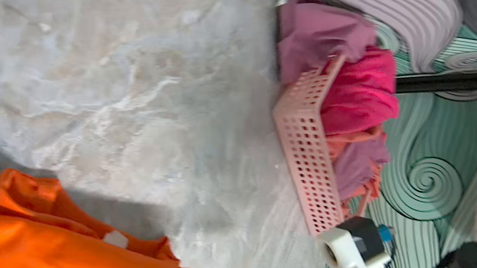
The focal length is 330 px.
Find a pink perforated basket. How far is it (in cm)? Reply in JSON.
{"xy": [296, 113], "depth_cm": 49.3}
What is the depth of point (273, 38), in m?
0.517
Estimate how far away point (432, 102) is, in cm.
75.9
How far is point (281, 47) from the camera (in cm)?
50.0
